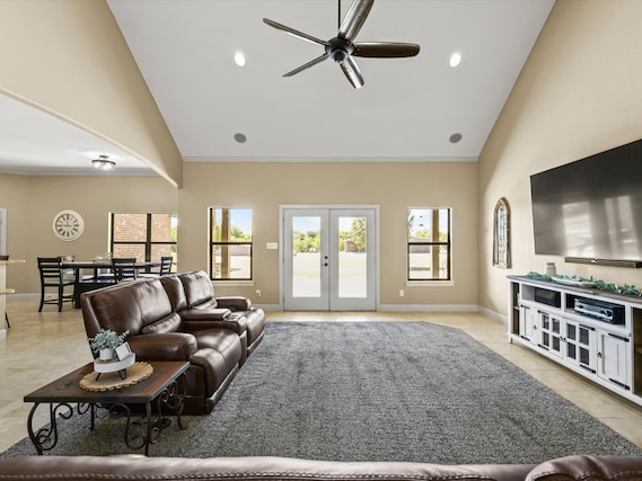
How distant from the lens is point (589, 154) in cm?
386

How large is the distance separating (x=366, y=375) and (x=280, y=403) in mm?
995

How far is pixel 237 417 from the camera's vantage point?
2.74 meters

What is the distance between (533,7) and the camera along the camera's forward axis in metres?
4.60

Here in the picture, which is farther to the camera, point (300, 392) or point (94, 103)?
point (94, 103)

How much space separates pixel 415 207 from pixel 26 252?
8954 millimetres

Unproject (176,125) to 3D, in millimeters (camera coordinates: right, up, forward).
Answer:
(-2576, 2057, 6394)

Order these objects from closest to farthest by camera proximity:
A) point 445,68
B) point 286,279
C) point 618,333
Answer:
point 618,333
point 445,68
point 286,279

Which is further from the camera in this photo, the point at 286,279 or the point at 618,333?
the point at 286,279

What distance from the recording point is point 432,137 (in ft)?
21.1

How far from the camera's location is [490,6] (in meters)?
4.60

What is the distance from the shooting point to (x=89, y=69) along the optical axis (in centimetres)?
438

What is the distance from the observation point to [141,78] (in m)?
5.58

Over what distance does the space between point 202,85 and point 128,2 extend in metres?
1.33

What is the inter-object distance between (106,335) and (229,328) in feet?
4.87

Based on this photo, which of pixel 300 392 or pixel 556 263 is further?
pixel 556 263

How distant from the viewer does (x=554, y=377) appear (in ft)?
11.5

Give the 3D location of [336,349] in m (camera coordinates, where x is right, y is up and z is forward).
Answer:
(0.20, -1.37, 4.41)

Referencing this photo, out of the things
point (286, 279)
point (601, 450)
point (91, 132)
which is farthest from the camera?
point (286, 279)

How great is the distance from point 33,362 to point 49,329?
1.72 metres

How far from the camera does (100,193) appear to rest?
337 inches

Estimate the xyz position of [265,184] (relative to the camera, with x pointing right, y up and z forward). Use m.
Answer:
(-1.08, 1.11, 6.98)

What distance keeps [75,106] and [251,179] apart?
10.6ft
